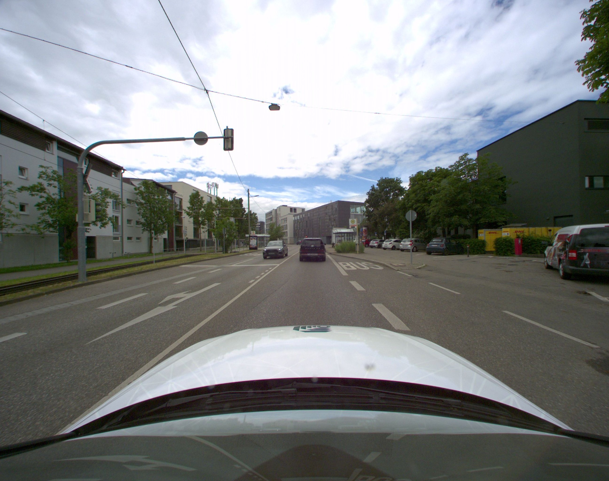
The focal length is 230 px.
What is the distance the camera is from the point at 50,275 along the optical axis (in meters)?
12.6

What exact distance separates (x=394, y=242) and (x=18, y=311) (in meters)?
29.8

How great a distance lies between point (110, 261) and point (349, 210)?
5893 centimetres

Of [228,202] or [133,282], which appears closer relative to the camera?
[133,282]

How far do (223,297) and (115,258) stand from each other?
2620cm

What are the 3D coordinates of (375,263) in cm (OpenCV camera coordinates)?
(418, 151, 1425)

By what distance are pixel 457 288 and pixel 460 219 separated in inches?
669

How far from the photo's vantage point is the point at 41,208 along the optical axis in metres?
17.2

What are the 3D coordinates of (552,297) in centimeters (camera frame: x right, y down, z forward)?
(580, 138, 543)

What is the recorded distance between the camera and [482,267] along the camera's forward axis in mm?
10725

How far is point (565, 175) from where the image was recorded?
18.5m

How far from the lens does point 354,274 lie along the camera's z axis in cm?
975

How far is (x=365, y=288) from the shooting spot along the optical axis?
6935 millimetres

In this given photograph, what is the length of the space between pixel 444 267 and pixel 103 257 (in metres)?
32.5

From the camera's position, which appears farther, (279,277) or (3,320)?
(279,277)

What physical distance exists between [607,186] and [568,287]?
20.3 metres

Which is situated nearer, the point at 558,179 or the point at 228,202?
the point at 558,179

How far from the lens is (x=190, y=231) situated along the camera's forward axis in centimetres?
4758

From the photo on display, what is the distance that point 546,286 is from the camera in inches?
259

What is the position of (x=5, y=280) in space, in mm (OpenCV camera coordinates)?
(-15327, 2076, 11534)

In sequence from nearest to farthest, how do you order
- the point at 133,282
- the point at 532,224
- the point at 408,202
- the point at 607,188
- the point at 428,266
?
the point at 133,282, the point at 428,266, the point at 607,188, the point at 532,224, the point at 408,202

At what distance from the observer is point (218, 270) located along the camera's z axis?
39.6ft

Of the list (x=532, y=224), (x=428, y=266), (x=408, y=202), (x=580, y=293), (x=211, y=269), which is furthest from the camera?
(x=408, y=202)
